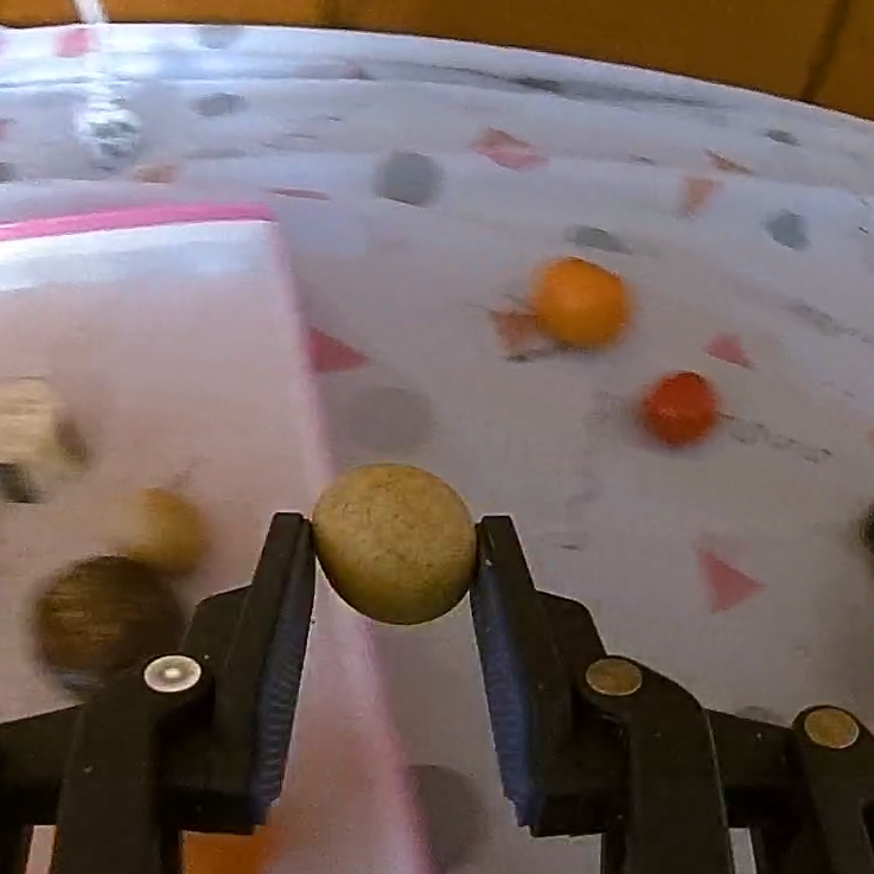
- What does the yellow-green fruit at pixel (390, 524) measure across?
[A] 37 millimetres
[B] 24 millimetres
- [B] 24 millimetres
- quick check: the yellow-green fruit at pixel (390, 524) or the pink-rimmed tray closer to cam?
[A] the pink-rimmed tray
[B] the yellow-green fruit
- [B] the yellow-green fruit
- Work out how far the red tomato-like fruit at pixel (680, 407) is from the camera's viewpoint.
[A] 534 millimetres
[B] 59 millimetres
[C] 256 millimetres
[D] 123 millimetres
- [C] 256 millimetres
